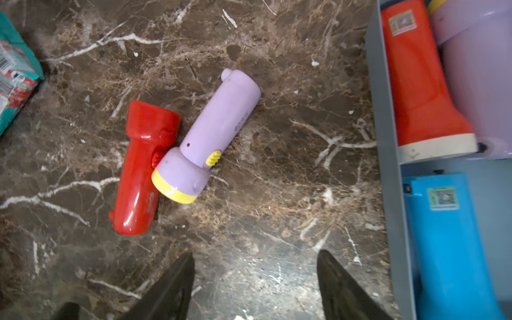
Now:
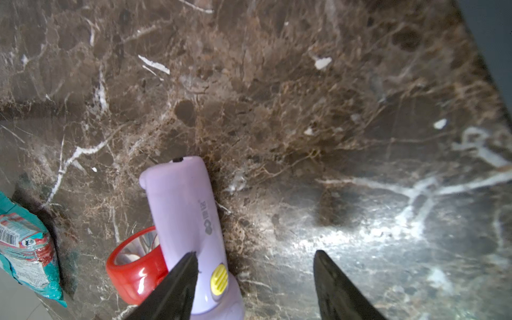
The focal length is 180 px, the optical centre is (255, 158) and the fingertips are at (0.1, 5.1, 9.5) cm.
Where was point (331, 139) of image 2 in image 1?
[305, 100]
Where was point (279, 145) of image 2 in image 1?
[278, 92]
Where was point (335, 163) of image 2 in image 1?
[302, 113]
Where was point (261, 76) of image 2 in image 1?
[285, 55]
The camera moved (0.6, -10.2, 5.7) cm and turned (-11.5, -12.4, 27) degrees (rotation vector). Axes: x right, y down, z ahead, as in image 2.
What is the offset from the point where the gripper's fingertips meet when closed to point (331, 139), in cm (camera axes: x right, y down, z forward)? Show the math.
Same point in image 1: (305, 100)
Lens distortion: small
With the camera's turn undone = (305, 100) rotated by (11.5, 12.4, -27) degrees = (308, 21)
Parallax in y = 21 - 139 = -118 px
Pixels from centre = 21 - 158 = -137 px
Depth = (focal length * move down - pixels from centre * move ahead) / parallax = (180 * (-10.2) - (-137) * 5.7) / (-118) = (-1836 - (-780.9)) / (-118) = -1055.1 / (-118) = 8.9 cm
Right of the camera = (x - centre x) * depth / focal length = (331 - 255) * 8.9 / 180 = 3.8 cm
Down from the camera = (y - centre y) * depth / focal length = (139 - 158) * 8.9 / 180 = -0.9 cm
Offset = (right, down, depth) - fingertips = (3.8, -0.9, 8.9) - (0.1, 5.1, 9.5) = (3.7, -6.0, -0.6) cm
If I closed now, would that point be between the fingertips? no
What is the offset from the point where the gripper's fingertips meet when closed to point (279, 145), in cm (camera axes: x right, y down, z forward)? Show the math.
Same point in image 1: (278, 92)
Lens distortion: small
With the camera's turn undone = (278, 92) rotated by (11.5, 12.4, -27) degrees = (275, 31)
Parallax in y = 31 - 145 = -114 px
Pixels from centre = 31 - 158 = -127 px
Depth = (focal length * move down - pixels from centre * move ahead) / parallax = (180 * (-10.2) - (-127) * 5.7) / (-114) = (-1836 - (-723.9)) / (-114) = -1112.1 / (-114) = 9.8 cm
Right of the camera = (x - centre x) * depth / focal length = (279 - 255) * 9.8 / 180 = 1.3 cm
Down from the camera = (y - centre y) * depth / focal length = (145 - 158) * 9.8 / 180 = -0.7 cm
Offset = (right, down, depth) - fingertips = (1.3, -0.7, 9.8) - (0.1, 5.1, 9.5) = (1.2, -5.8, 0.3) cm
If I closed now, would that point be between the fingertips? no
